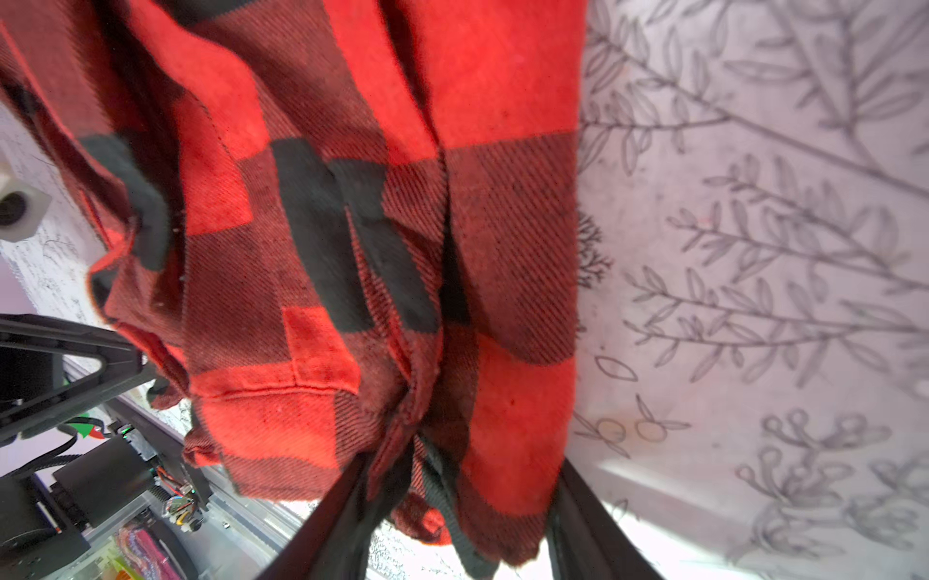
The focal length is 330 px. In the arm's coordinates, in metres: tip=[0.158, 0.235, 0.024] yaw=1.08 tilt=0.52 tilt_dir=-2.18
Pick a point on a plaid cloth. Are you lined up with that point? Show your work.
Plaid cloth: pixel (314, 160)
Spot straight below the gripper: (455, 468)
Gap right in the picture ≈ -0.030 m
Gap up in the picture ≈ 0.079 m
Picture right, in the arm's axes = (cos(yaw), sin(yaw)) = (cos(1.08), sin(1.08)) = (0.471, 0.882)
Picture up, in the arm's axes = (-sin(yaw), cos(yaw)) = (-0.882, 0.471)
Move = gap right × picture right + gap up × picture up = -0.030 × (0.471, 0.882) + 0.079 × (-0.882, 0.471) = (-0.084, 0.011) m
New position = tip + move = (0.158, 0.235) + (-0.084, 0.011) = (0.074, 0.246) m
Length of the move = √((-0.084)² + 0.011²) = 0.085 m
Lined up (within 0.02 m)? 0.085 ≥ 0.02, so no
